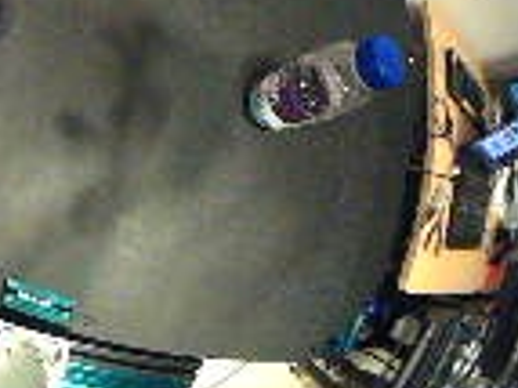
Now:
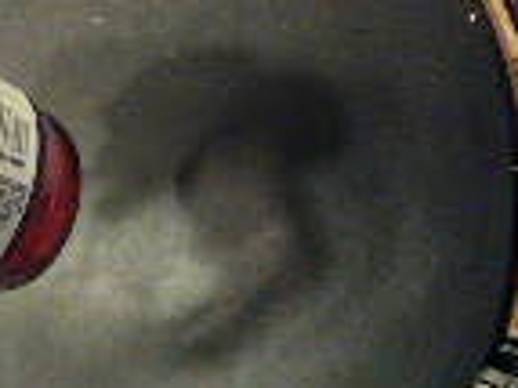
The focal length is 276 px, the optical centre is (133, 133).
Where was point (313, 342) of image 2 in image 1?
[276, 221]
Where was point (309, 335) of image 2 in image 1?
[274, 216]
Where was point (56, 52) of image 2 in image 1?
out of view
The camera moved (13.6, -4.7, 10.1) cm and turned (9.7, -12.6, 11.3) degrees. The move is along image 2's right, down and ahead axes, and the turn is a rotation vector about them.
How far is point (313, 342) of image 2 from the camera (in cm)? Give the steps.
Same point in image 1: (276, 221)
Lens distortion: too large to triangulate
Depth ≈ 16.2 cm
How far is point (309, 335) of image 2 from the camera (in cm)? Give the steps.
Same point in image 1: (274, 216)
Lens distortion: too large to triangulate
Depth ≈ 16.5 cm
